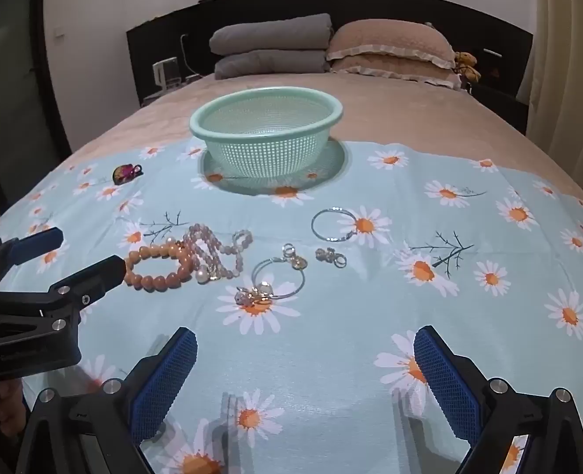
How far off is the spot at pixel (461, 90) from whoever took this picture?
102cm
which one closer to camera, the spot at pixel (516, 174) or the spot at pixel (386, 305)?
the spot at pixel (386, 305)
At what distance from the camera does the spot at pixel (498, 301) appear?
18cm
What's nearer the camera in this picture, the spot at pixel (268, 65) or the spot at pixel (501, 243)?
the spot at pixel (501, 243)
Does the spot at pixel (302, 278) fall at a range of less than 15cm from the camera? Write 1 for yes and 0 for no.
0
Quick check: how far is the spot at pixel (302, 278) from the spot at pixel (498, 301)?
18cm
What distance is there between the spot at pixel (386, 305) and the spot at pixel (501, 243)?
16cm
